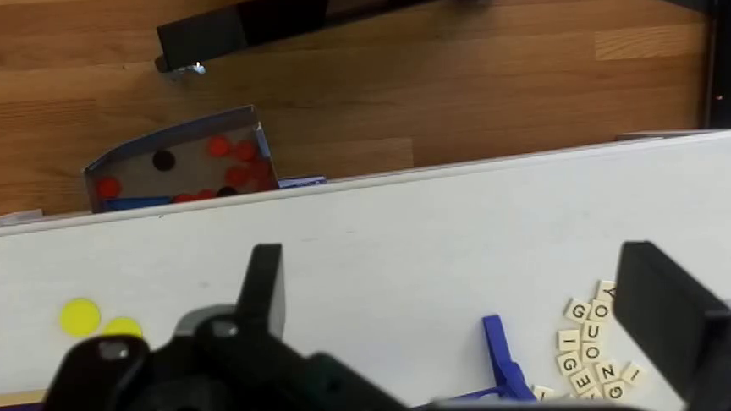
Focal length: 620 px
### Estimate how far from the lens the white table at (382,239) is.
21.5 inches

